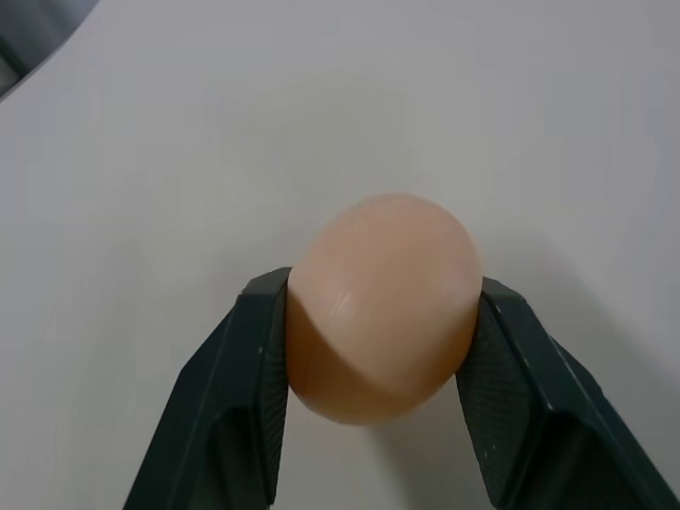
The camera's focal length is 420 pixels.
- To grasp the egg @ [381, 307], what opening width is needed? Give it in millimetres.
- 36 millimetres
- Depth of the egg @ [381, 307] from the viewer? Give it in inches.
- 2.9 inches
